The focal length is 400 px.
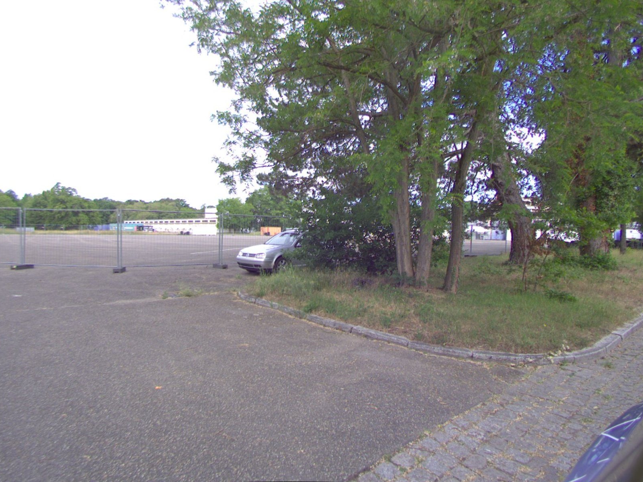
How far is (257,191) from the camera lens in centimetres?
1005

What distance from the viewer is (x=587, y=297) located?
8785mm

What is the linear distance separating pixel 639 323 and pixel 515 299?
1.87 meters

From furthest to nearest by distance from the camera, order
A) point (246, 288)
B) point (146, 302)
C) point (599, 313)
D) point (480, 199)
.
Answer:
1. point (480, 199)
2. point (246, 288)
3. point (146, 302)
4. point (599, 313)

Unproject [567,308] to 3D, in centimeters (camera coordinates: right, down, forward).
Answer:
(407, 108, 696)

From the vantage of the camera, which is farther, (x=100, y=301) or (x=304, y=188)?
(x=304, y=188)

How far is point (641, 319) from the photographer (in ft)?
25.1

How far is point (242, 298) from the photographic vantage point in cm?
862

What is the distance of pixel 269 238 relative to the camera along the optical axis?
14.0m

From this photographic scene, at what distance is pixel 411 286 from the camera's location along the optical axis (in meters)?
8.52

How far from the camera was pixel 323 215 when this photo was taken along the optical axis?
29.2 ft

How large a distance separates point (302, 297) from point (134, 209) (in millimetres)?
8005

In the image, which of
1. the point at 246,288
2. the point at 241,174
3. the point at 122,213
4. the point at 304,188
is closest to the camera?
the point at 246,288

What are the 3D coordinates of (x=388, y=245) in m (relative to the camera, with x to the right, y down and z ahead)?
(1.72, 0.10, 10.47)

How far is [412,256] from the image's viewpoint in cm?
986

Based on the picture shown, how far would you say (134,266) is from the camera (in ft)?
44.8

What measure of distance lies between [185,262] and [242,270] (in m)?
3.84

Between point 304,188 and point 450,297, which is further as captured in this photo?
point 304,188

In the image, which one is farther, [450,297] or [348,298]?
[450,297]

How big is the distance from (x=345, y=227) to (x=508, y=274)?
5.34m

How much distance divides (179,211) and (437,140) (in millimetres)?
11288

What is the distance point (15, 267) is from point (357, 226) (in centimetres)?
1132

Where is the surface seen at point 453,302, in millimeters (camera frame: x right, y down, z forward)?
(2495, 1112, 7761)
